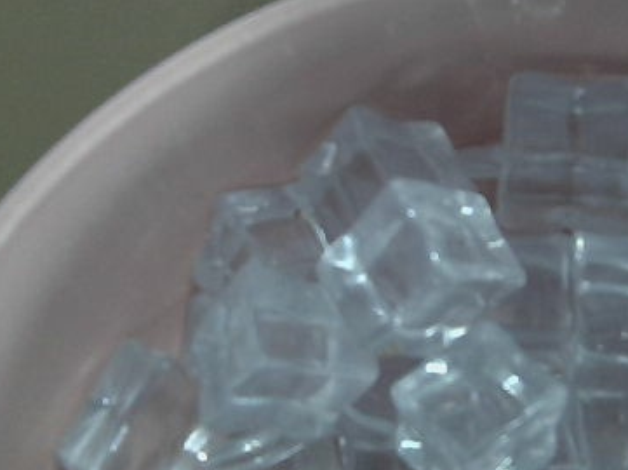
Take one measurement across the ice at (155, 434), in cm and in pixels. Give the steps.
True size ≈ 2.0 cm
Opposite edges: (89, 402), (200, 457)
Size in pixels = √((200 - 89)² + (457 - 402)²) = 124 px
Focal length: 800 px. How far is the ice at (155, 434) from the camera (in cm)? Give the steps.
Depth = focal length · true size / size in pixels = 800 · 2.0 / 124 = 12.9 cm
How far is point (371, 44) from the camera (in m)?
0.119
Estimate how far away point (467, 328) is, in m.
0.135
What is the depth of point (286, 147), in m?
0.133
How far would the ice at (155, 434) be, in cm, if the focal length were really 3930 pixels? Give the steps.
Depth = focal length · true size / size in pixels = 3930 · 2.0 / 124 = 63.4 cm
